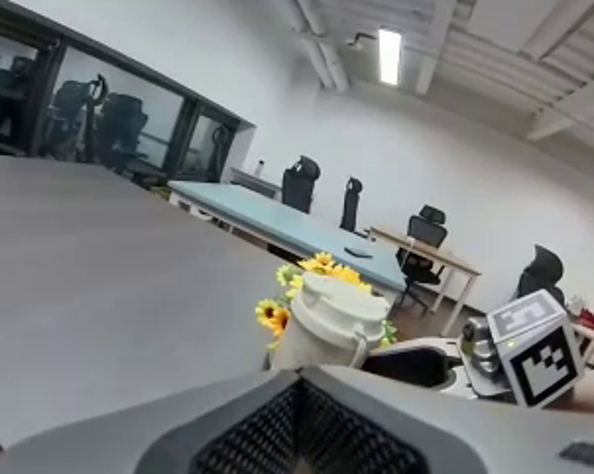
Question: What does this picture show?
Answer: A tilted view of an office-like room with tables and black chairs, with a white container, yellow flowers and a cube with black-and-white markers near the gripper.

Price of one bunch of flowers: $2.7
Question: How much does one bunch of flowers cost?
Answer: $2.7

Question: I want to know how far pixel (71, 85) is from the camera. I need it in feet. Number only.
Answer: 5

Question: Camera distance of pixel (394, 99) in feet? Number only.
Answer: 13

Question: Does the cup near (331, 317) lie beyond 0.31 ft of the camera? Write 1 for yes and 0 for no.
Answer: 1

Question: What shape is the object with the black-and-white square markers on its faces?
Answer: Cube

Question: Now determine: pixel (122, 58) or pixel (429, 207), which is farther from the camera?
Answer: pixel (429, 207)

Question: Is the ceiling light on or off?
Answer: It is on

